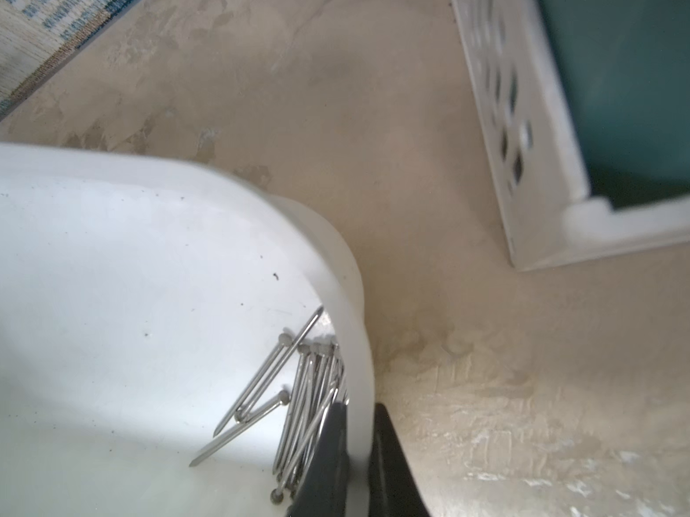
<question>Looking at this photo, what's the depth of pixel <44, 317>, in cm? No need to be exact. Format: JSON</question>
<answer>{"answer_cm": 16}</answer>
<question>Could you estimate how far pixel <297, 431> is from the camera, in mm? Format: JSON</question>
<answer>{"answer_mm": 152}</answer>
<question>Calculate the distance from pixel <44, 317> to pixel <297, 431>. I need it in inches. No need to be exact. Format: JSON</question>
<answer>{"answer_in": 5}</answer>
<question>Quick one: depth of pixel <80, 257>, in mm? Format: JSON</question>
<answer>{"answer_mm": 139}</answer>
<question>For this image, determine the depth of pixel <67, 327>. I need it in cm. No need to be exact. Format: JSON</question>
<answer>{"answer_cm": 16}</answer>
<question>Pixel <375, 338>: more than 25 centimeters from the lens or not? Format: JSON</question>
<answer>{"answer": false}</answer>
